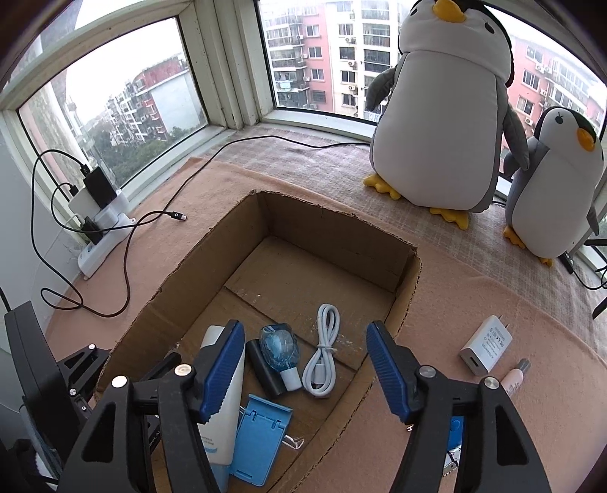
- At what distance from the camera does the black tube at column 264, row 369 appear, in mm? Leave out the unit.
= 168
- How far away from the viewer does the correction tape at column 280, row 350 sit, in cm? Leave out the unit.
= 17.3
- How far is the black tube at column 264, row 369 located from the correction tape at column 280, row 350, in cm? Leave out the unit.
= 2.0
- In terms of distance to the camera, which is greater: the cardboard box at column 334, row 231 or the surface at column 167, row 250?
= surface at column 167, row 250
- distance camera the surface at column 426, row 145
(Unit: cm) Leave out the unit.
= 20.7
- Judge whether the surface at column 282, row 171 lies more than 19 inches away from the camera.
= No
